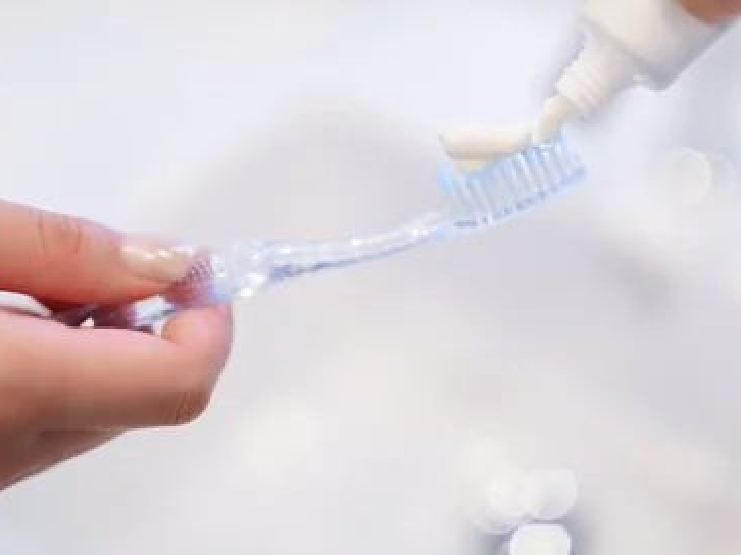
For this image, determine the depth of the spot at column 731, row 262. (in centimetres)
49.3 cm
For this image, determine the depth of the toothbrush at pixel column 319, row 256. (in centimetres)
40.7 cm
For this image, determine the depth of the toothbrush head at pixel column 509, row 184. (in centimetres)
39.8 cm
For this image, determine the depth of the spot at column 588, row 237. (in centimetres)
51.5 cm
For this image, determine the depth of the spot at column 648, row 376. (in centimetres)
53.1 cm
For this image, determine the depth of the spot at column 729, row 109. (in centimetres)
51.4 cm
